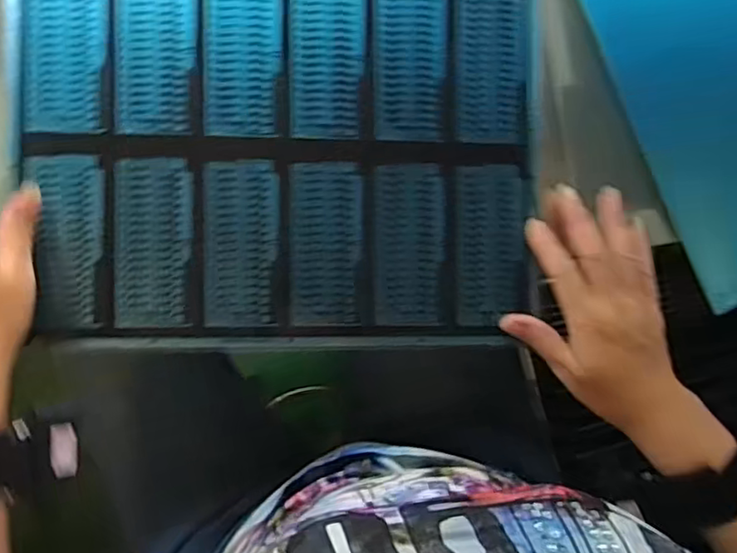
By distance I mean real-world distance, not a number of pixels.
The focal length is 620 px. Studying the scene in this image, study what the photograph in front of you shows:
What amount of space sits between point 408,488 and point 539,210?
0.236 meters

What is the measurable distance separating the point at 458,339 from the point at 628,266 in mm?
138

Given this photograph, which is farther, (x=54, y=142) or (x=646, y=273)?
(x=646, y=273)

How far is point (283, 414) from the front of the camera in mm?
1105

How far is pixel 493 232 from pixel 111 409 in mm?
379

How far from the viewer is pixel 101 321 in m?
0.446

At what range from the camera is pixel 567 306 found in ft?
1.566

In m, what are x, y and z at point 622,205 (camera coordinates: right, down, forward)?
(0.194, -0.055, 0.491)

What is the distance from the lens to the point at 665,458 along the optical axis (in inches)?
18.01

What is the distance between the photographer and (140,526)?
1.890 feet

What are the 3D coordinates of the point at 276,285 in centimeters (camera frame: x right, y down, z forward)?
(-7.1, 0.6, 46.8)

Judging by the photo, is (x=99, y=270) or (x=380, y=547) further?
(x=99, y=270)

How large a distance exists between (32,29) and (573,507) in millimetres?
462

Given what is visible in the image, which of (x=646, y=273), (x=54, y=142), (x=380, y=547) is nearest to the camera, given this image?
(x=380, y=547)

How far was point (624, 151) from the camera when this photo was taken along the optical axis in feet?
1.692

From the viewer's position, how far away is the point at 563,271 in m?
0.477

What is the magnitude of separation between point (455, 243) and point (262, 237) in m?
0.149

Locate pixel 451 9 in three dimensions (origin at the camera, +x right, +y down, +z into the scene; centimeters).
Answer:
(6.3, -20.8, 48.5)

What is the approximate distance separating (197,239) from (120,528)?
30.5 cm

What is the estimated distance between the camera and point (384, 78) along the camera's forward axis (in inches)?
18.84

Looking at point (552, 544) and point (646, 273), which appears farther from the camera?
point (646, 273)

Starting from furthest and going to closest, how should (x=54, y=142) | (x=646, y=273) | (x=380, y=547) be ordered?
(x=646, y=273) > (x=54, y=142) > (x=380, y=547)

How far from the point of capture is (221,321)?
1.498 ft
